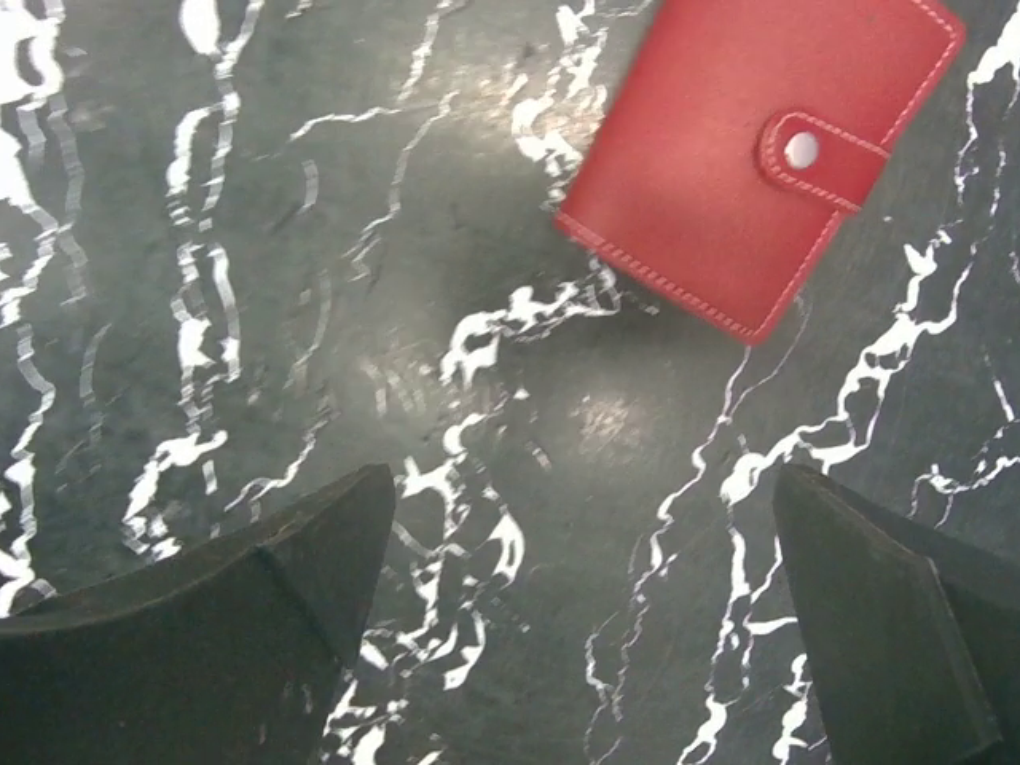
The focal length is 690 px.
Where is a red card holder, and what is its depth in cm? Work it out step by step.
Pixel: (775, 91)
Edges: (641, 51), (869, 192)
Size in pixels = sqrt((869 - 641)^2 + (192 - 51)^2) = 268 px
True size: about 7.6 cm
Distance from the camera = focal length * true size / size in pixels = 690 * 7.6 / 268 = 19.6 cm
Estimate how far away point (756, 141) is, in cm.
19.2
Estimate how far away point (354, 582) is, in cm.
12.4
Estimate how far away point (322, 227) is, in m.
0.218
